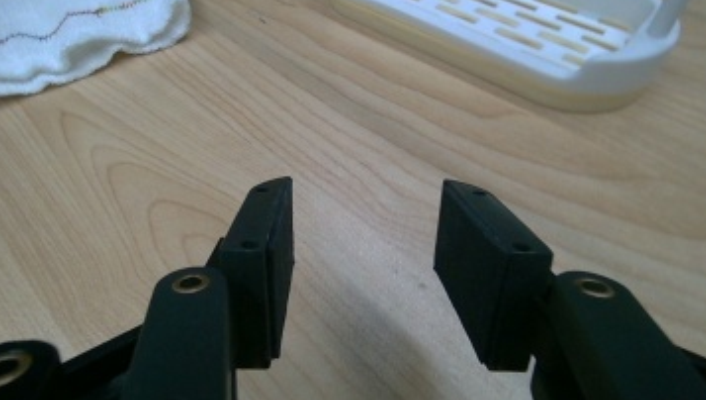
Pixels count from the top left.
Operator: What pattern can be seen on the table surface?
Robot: Wood grain lines
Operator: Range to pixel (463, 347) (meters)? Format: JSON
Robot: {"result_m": 0.124}
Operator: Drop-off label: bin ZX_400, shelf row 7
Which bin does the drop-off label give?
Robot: The label gives bin ZX_400.
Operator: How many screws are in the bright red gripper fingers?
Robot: The gripper fingers are black, not red.
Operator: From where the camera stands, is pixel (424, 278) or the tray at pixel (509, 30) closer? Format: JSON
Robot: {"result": "pixel (424, 278)"}
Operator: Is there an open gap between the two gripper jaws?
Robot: Yes, the two jaws are apart with empty space between them.
